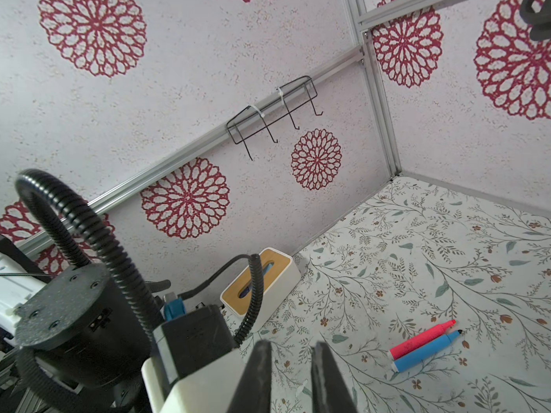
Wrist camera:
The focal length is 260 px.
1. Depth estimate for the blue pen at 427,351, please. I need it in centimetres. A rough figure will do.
It's 40 cm away.
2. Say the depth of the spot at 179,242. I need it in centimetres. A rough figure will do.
The depth is 71 cm.
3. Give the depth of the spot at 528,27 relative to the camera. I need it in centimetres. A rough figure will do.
Estimated at 40 cm.
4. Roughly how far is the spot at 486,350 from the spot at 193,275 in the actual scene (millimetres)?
About 659 mm apart.
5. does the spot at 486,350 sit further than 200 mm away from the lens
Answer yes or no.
yes
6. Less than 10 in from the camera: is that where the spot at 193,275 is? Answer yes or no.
no
